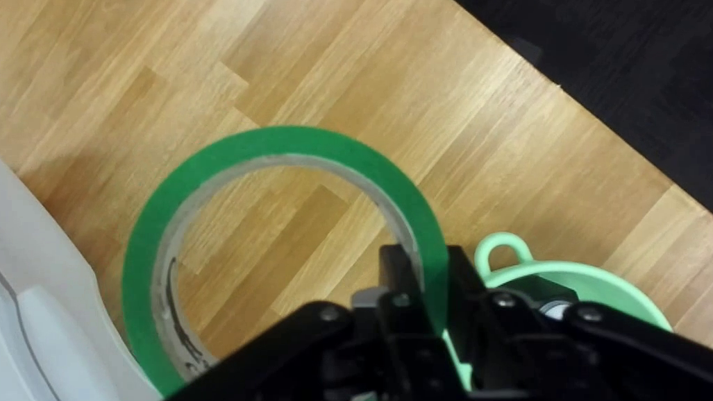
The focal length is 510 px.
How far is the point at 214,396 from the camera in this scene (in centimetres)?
9.0

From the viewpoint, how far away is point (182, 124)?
14.03 inches

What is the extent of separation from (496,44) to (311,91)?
13.3 centimetres

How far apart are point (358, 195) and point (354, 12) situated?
12.8 cm

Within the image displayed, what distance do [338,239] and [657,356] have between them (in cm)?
26.8

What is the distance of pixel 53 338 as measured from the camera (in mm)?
216

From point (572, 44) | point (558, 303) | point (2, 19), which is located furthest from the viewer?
point (572, 44)

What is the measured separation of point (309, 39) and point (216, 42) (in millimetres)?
66

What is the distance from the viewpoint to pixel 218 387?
0.093 meters

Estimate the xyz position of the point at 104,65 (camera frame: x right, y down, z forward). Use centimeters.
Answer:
(-17.8, -9.6, 35.6)

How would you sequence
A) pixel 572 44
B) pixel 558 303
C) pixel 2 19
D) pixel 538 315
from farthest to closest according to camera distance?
pixel 572 44
pixel 2 19
pixel 558 303
pixel 538 315

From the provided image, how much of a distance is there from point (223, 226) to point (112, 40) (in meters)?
0.153

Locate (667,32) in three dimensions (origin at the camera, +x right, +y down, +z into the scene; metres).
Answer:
(0.709, -0.382, 1.213)

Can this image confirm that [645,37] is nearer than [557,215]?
No

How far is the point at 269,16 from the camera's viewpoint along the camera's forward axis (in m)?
0.360

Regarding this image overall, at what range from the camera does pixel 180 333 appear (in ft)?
0.517

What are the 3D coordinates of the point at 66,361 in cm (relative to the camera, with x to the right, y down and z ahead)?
(-12.8, 7.1, 21.7)

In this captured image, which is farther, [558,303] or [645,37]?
[645,37]

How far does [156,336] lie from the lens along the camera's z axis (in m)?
0.144

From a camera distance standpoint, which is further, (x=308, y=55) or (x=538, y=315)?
(x=308, y=55)

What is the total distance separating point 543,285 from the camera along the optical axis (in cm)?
31.6

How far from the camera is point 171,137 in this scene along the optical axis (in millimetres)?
356

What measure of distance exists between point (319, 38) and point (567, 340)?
0.987 feet
